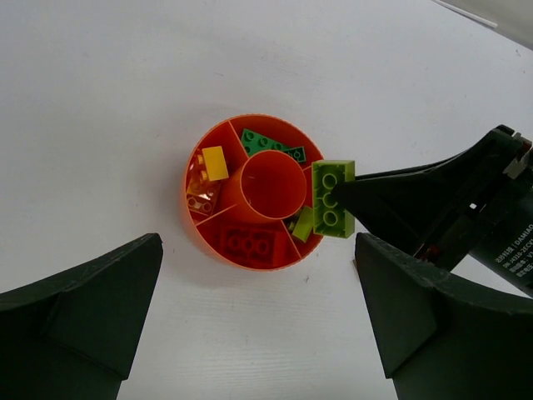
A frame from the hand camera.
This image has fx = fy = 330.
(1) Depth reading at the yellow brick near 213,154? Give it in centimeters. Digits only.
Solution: 30
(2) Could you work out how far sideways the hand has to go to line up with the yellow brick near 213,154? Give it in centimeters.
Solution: left: 4
